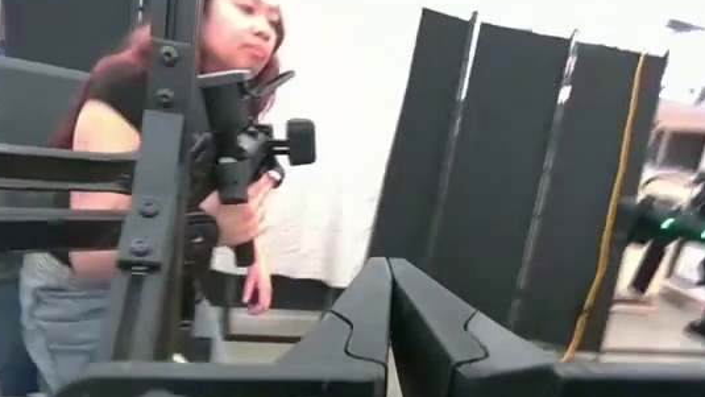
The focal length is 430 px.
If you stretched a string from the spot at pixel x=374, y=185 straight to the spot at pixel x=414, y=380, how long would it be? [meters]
I'd say 2.23 m.
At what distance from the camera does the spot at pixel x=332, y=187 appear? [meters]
The camera is 2.26 m from the spot at pixel x=332, y=187.
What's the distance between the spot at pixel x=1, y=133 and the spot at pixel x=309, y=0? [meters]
approx 1.39 m
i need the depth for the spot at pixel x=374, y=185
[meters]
That's 2.30 m.
